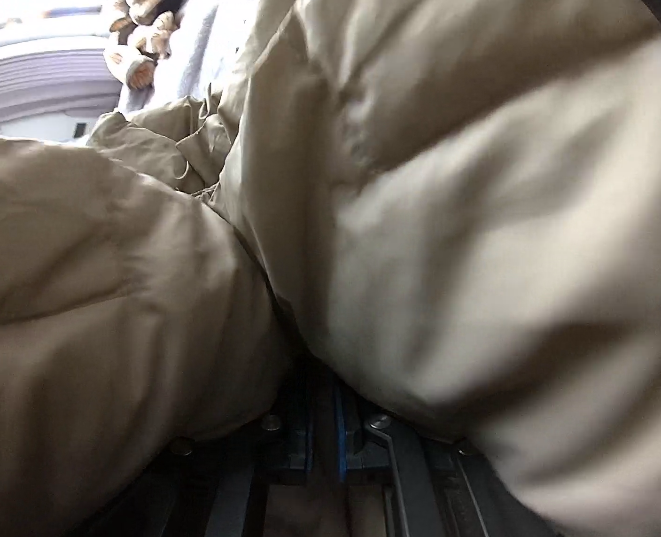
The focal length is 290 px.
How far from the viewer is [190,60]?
31.2cm

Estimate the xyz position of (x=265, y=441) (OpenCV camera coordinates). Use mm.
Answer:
(-17, 46, 66)

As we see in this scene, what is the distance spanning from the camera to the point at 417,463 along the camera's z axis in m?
0.056

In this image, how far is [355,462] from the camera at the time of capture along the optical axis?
2.40 inches

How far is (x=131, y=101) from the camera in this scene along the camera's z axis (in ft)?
1.919

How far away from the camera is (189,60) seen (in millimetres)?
315

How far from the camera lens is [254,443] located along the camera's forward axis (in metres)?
0.063

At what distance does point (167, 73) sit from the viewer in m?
0.437

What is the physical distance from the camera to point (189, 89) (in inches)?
12.14

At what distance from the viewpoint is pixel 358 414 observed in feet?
0.252

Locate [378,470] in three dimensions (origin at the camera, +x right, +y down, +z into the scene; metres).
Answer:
(0.013, 0.050, 0.060)
